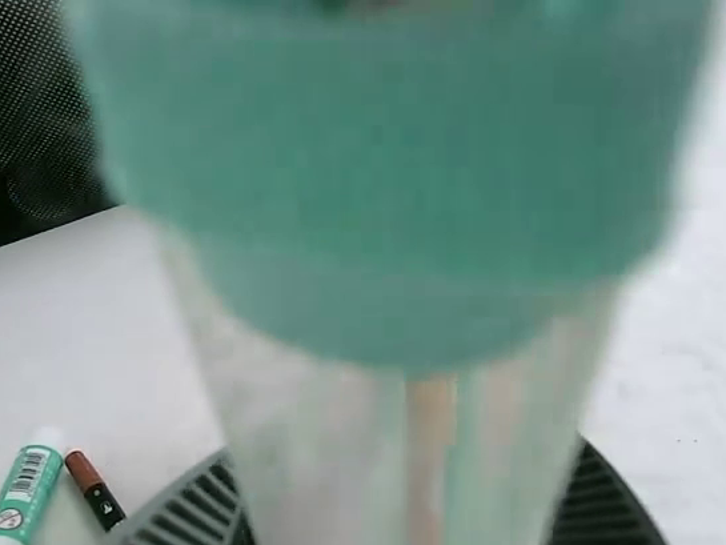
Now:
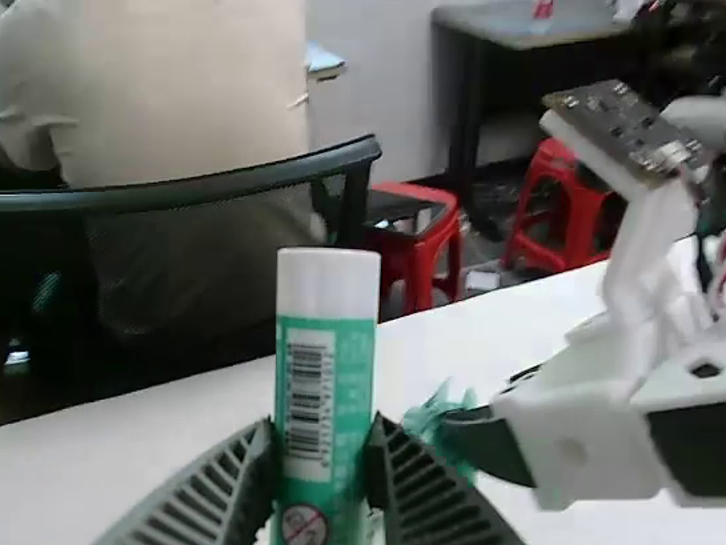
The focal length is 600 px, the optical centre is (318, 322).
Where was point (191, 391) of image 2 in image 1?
[57, 248]
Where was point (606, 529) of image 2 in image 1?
[663, 325]
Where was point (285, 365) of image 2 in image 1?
moved
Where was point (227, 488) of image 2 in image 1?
on the gripper
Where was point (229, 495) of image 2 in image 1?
on the gripper
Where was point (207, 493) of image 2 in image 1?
on the gripper
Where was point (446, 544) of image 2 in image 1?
on the gripper
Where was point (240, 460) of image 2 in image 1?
on the gripper
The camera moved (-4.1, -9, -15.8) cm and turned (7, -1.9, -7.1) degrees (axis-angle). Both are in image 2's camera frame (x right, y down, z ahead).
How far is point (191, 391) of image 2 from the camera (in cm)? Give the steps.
Match in image 1: (57, 248)
Lens distortion: small
With the camera's turn undone = (57, 248) rotated by (-7, 1.9, 7.1) degrees = (89, 292)
Shift in x = 89 − 191 = -102 px
Pixels from centre = 89 − 318 = -229 px
Depth = (focal length × move right − pixels from centre × move ahead) / shift = (600 × (-4.1) − (-229) × (-15.8)) / (-102) = (-2460 − 3618.2) / (-102) = -6078.2 / (-102) = 59.6 cm
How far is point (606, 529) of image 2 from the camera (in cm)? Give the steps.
Match in image 1: (663, 325)
Lens distortion: small
With the camera's turn undone = (663, 325) rotated by (-7, 1.9, 7.1) degrees = (687, 445)
Shift in y = 445 − 529 = -84 px
Pixels from centre = 445 − 322 = 123 px
Depth = (focal length × move down − pixels from centre × move ahead) / shift = (600 × (-9) − 123 × (-15.8)) / (-84) = (-5400 − (-1943.4)) / (-84) = -3456.6 / (-84) = 41.1 cm
